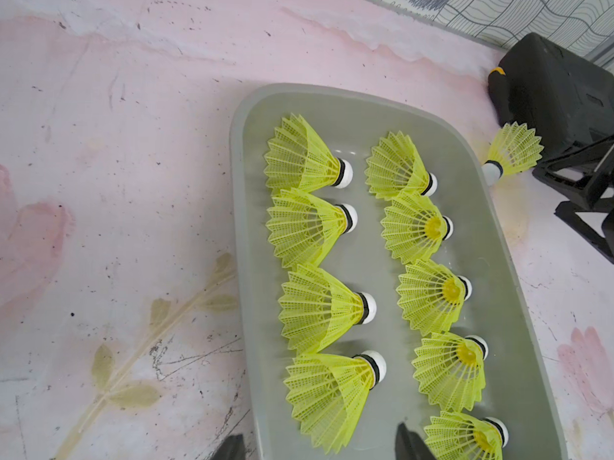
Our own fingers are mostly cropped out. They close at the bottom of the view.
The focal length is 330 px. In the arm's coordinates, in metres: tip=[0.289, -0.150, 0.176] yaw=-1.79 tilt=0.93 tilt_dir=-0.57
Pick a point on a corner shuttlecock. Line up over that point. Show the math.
Corner shuttlecock: at (415, 226)
Going straight down, the gripper lands at: (227, 429)
Offset right in the image: about 0.162 m
Offset up in the image: about 0.169 m
Image right, in the arm's axes = (cos(yaw), sin(yaw)) = (cos(-1.79), sin(-1.79)) = (-0.217, -0.976)
Image up, in the arm's axes = (-sin(yaw), cos(yaw)) = (0.976, -0.217)
Move = offset right * image right + offset up * image up = 0.162 * (-0.217, -0.976) + 0.169 * (0.976, -0.217) = (0.130, -0.195) m
New position = tip + move = (0.289, -0.150) + (0.130, -0.195) = (0.419, -0.345) m
Length of the move = sqrt(0.130^2 + (-0.195)^2) = 0.234 m
Already lined up (within 0.02 m)? 0.234 >= 0.02, so no
